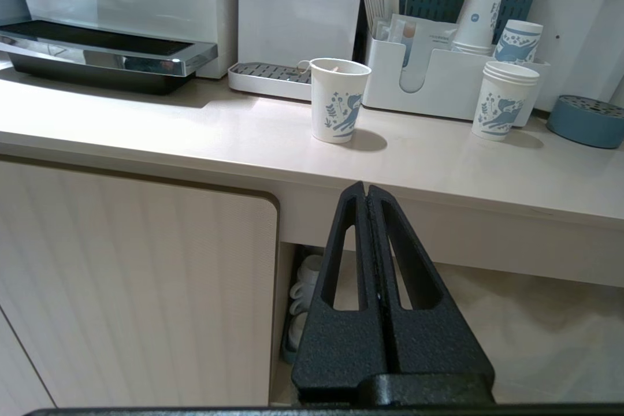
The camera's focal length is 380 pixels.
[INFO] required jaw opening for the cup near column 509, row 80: 6.2 centimeters.
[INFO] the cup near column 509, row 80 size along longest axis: 11.3 centimeters.
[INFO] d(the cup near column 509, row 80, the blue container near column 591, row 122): 18.9 centimeters.
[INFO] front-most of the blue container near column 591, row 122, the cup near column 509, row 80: The cup.
